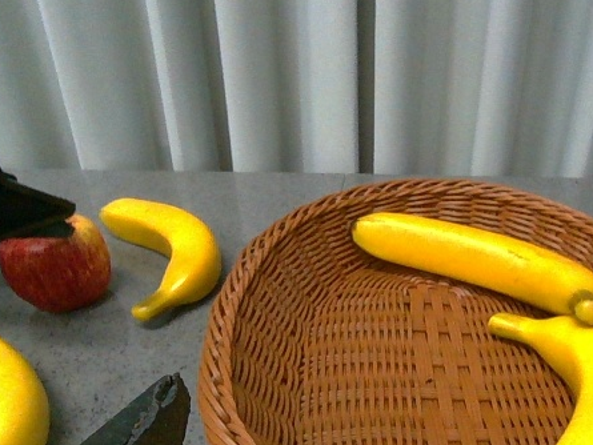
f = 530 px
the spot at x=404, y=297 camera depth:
14.8 in
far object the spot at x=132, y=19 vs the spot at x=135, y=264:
the spot at x=132, y=19
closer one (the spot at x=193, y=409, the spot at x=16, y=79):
the spot at x=193, y=409
